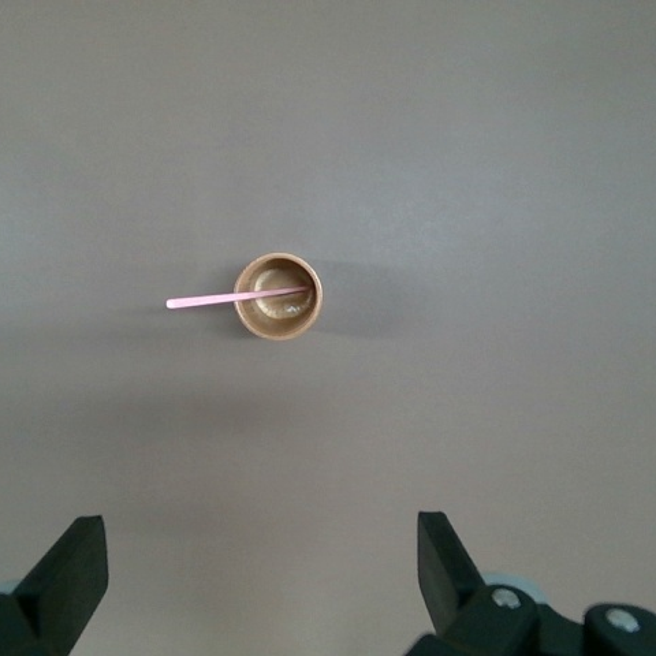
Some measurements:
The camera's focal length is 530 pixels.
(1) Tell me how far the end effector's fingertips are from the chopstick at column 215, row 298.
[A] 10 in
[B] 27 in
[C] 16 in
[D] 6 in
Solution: C
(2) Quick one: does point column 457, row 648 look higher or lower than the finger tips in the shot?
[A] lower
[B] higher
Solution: A
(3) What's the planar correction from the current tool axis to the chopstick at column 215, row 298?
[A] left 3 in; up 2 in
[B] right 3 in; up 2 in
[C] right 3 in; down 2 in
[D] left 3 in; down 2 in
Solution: A
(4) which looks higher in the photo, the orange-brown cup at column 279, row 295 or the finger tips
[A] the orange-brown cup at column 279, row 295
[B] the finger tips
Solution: A
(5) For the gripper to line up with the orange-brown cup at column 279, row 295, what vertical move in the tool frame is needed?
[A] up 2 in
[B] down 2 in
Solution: A
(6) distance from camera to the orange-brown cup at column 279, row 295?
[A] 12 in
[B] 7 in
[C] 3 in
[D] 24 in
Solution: D
